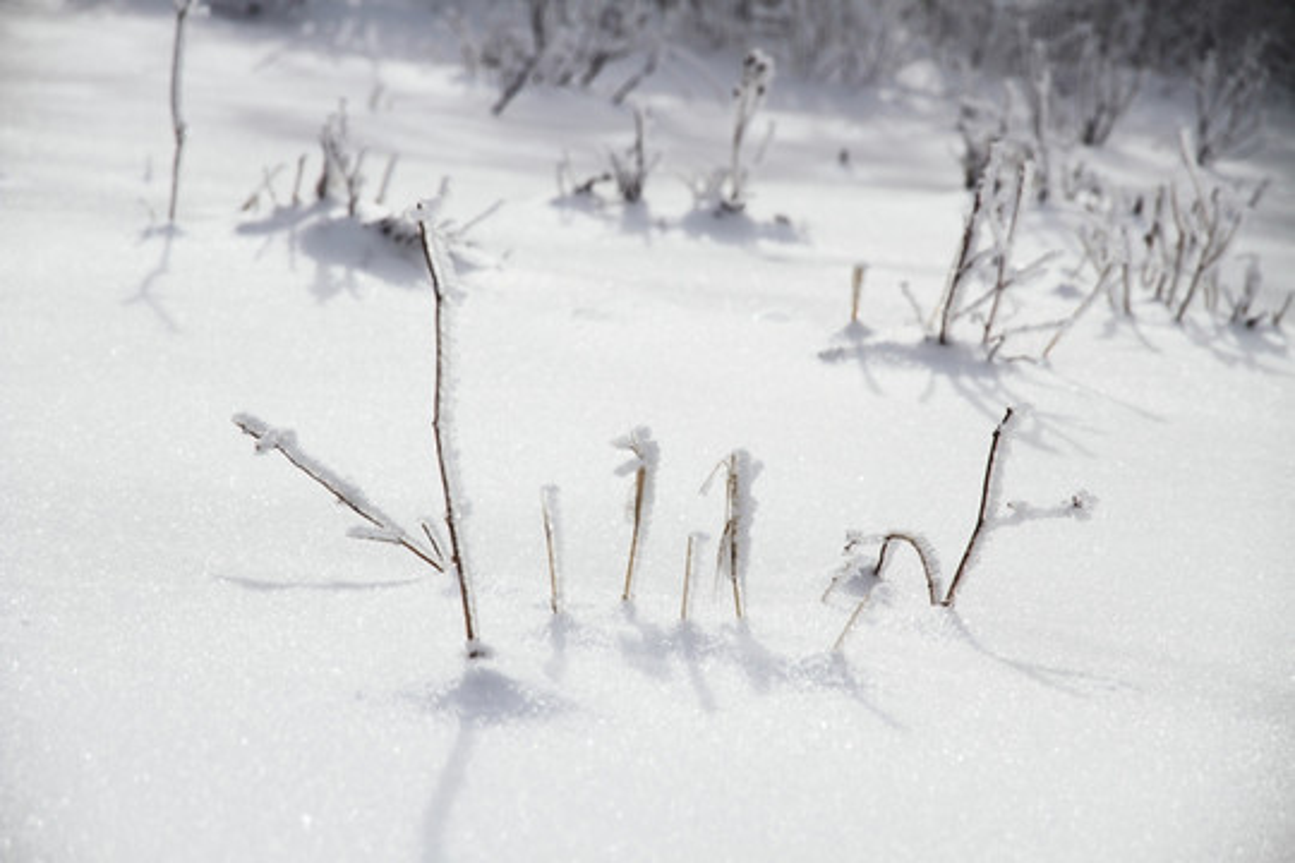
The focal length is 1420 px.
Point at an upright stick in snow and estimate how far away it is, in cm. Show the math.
Pixel: (437, 430)
Edge pixels: (423, 219), (471, 655)
Apparent size = √((471 − 423)² + (655 − 219)²) = 439 px
Actual size ≈ 20.3 cm
Distance from the camera = focal length × actual size / apparent size = 1420 × 20.3 / 439 = 65.7 cm
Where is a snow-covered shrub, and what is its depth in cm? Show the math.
Pixel: (989, 248)
Edge pixels: (950, 341), (1013, 147)
Apparent size = √((1013 − 950)² + (341 − 147)²) = 204 px
Actual size ≈ 16.0 cm
Distance from the camera = focal length × actual size / apparent size = 1420 × 16.0 / 204 = 111.4 cm
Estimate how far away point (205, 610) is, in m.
0.74
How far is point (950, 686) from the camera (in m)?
0.75
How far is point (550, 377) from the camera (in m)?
1.02
